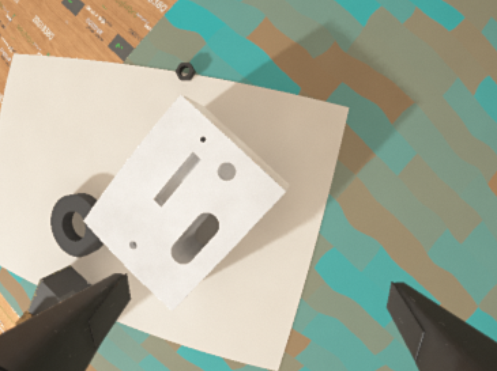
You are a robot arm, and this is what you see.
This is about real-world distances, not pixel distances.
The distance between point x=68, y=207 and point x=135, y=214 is 11.4 cm.
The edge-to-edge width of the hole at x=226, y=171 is 1.4 cm.
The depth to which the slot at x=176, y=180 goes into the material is 1.2 cm.
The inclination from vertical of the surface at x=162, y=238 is 90 degrees.
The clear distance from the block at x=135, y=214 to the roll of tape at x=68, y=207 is 1.7 cm.
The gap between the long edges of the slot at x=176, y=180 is 0.9 cm.
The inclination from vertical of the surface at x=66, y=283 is 0 degrees.
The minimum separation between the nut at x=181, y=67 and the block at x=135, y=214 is 2.9 cm.
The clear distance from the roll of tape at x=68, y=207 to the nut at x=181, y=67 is 15.0 cm.
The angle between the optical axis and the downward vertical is 10 degrees.
